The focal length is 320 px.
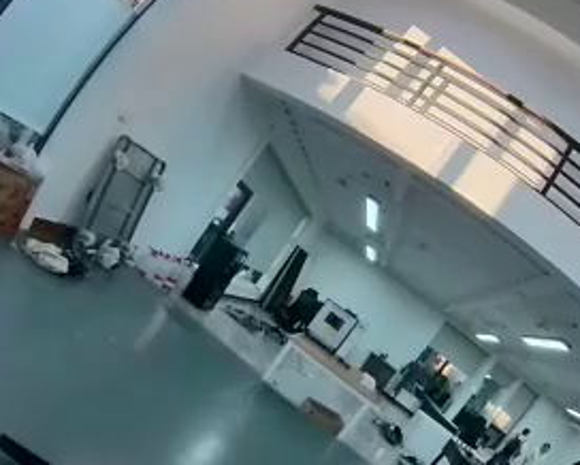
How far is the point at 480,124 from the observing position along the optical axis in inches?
111.66

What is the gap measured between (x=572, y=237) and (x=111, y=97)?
3855 mm

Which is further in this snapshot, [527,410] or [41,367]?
[527,410]

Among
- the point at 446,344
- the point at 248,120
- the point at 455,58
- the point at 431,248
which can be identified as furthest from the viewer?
the point at 446,344

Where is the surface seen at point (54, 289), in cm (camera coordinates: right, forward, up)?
(-148.1, 178.4, -27.2)

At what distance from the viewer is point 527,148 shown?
8.686 ft

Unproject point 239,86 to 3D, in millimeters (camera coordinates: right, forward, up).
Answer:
(-538, 3532, 1591)

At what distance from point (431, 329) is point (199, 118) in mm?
5468

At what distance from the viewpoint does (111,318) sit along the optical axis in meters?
1.930

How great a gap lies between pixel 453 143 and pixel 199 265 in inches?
133.59

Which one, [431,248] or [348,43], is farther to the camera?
[431,248]

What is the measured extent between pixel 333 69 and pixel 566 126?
91.69 inches

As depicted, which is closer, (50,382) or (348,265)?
(50,382)

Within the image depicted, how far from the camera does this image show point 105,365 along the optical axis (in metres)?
1.418

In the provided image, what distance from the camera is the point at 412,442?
400.3cm

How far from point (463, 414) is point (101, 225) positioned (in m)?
6.875

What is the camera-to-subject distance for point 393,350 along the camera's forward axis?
5.946 m

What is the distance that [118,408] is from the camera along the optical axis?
1182 millimetres

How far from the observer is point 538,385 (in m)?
4.998

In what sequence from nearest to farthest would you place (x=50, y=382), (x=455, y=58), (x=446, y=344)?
(x=50, y=382)
(x=455, y=58)
(x=446, y=344)

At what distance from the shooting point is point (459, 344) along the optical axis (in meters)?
5.786

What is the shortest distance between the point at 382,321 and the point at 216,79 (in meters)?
5.154

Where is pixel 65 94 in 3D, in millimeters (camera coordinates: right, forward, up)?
(-1734, 2322, 1167)
